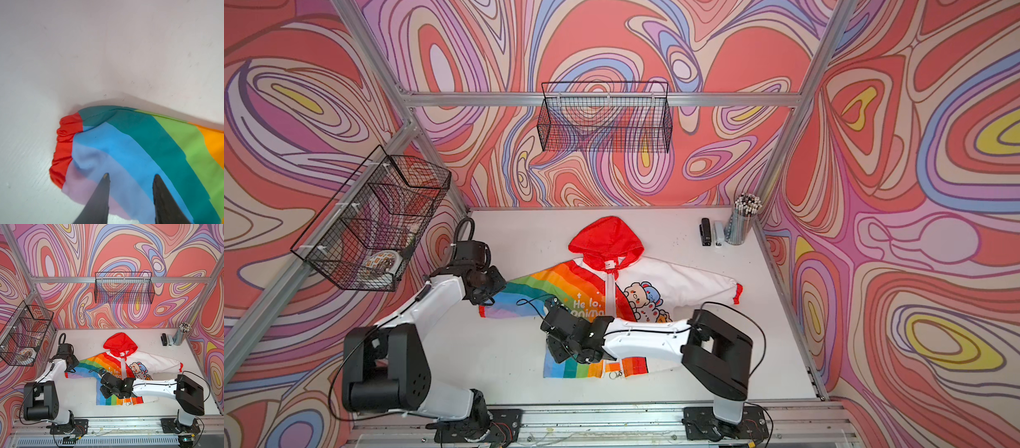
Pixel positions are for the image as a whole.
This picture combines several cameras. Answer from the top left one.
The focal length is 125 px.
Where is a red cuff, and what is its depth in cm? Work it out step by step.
Position in the image: (62, 155)
Endpoints: (52, 181), (76, 113)
Apparent size = √((76 − 52)² + (181 − 113)²) = 72 px
Real size ≈ 7.7 cm
Distance = focal length × real size / apparent size = 125 × 7.7 / 72 = 13.4 cm
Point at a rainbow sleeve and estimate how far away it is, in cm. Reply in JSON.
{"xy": [125, 147], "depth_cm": 14.9}
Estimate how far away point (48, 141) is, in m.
0.144
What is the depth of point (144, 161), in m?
0.156
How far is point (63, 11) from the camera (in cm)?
14.1
